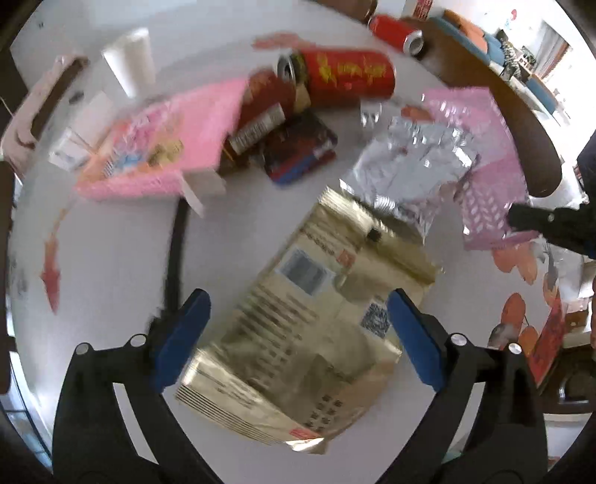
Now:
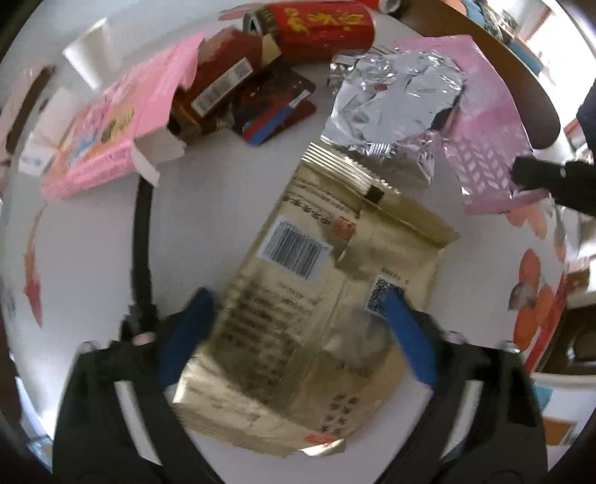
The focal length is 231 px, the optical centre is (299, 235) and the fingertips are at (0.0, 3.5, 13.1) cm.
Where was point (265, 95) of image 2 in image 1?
[293, 142]
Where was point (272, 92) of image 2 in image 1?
[299, 140]
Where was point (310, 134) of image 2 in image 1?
[327, 178]
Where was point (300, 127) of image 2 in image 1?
[319, 172]
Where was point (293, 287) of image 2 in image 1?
[300, 300]
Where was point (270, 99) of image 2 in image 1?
[297, 146]
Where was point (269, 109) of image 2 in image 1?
[295, 155]
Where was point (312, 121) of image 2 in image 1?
[330, 167]
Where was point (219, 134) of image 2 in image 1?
[250, 170]
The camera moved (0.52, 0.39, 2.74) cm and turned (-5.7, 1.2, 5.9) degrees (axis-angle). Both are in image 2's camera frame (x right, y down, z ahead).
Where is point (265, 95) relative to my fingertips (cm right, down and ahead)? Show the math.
Same point in image 1: (293, 142)
Lens distortion: too large to triangulate
Estimated depth ~ 13.6 cm
Right of the camera ~ -2.3 cm
Down from the camera ~ -9.6 cm
From the fingertips = (right, down, depth) - fingertips = (-2.3, -9.6, 13.6) - (0.0, 3.5, 13.1) = (-2.3, -13.1, 0.5) cm
If I closed now, would that point be between the fingertips? no
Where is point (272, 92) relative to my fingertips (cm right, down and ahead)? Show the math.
Same point in image 1: (299, 140)
Lens distortion: too large to triangulate
Estimated depth ~ 13.8 cm
Right of the camera ~ -1.9 cm
Down from the camera ~ -10.0 cm
From the fingertips = (right, down, depth) - fingertips = (-1.9, -10.0, 13.8) - (0.0, 3.5, 13.1) = (-1.9, -13.5, 0.7) cm
If I closed now, would that point be between the fingertips? no
